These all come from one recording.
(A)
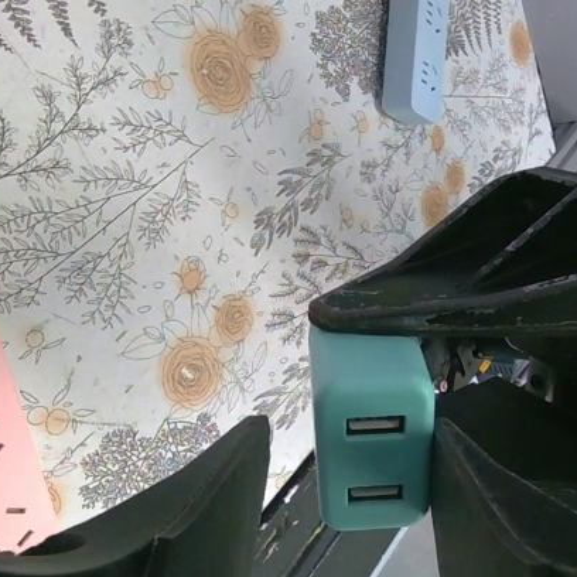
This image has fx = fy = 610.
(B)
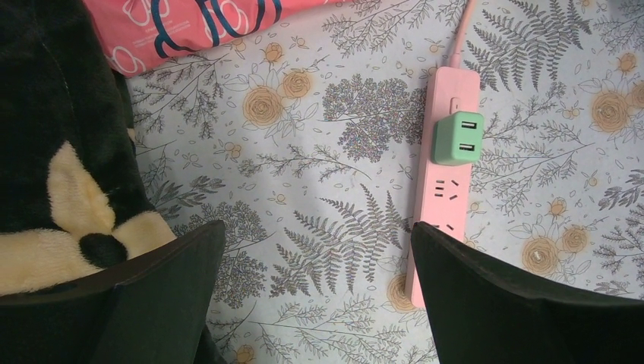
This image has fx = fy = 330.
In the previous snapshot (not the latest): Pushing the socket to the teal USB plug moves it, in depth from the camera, closer
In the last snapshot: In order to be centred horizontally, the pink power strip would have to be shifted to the left.
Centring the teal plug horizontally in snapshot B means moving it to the left.
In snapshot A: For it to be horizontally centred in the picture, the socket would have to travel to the left.
